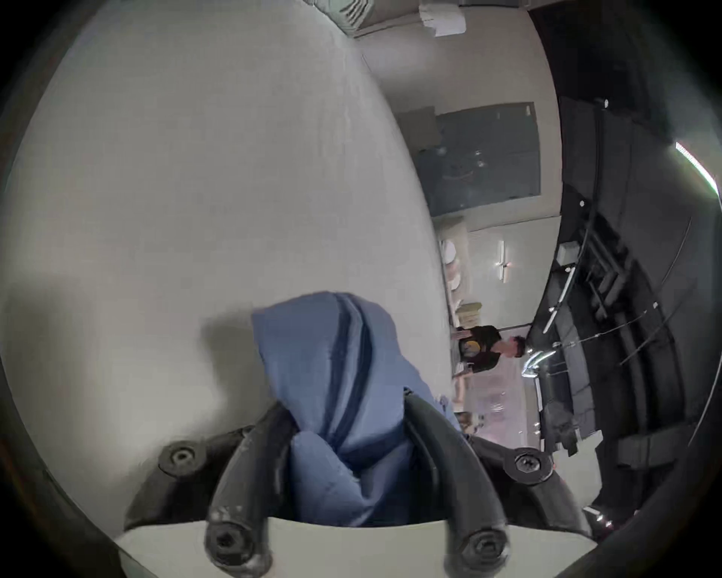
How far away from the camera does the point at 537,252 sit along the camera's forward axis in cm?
309.8

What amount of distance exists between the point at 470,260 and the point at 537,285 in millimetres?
1988

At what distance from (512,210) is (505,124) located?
1369mm

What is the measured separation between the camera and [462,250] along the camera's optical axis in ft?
10.518

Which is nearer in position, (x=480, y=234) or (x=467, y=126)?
(x=467, y=126)

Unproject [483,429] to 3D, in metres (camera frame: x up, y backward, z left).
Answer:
(-3.749, -4.288, -3.236)

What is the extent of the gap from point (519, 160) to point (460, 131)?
0.962 m

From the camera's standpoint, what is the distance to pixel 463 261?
3.361m

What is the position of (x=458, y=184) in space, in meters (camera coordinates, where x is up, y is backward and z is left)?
(1.471, -2.593, -1.370)

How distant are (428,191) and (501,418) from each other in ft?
18.887

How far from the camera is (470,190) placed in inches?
102.99

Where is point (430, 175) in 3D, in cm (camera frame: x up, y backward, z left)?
(155.9, -257.5, -94.5)

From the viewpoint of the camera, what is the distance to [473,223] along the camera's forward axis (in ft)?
9.909

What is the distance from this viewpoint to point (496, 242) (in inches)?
124.52

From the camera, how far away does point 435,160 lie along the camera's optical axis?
2.389 meters

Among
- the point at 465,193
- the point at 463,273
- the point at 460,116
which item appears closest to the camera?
the point at 460,116

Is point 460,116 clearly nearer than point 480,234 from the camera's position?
Yes

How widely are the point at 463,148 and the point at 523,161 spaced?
36.63 inches

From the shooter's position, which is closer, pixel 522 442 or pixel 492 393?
pixel 522 442

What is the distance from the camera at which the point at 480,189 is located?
8.437 feet

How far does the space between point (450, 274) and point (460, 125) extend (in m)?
2.144

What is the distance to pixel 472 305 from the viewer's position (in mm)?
4491

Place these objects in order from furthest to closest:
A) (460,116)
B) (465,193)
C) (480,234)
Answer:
(480,234), (465,193), (460,116)
